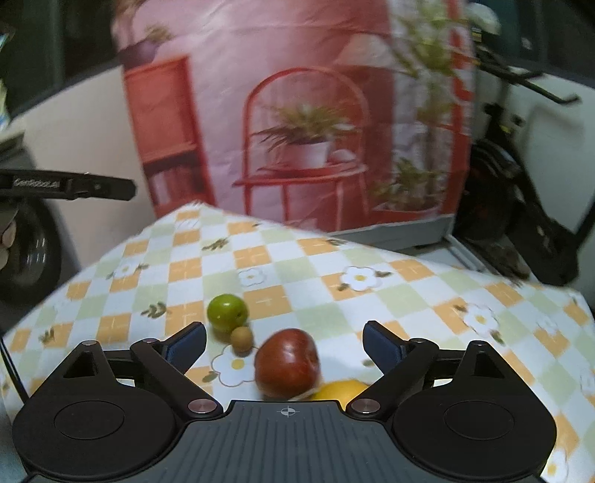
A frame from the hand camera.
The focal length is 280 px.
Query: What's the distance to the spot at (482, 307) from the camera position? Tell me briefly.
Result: That's 29.9cm.
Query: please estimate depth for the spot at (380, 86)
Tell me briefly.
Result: The camera is 73.9cm from the spot at (380, 86).
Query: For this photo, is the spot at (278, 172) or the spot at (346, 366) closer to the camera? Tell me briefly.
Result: Should be the spot at (346, 366).
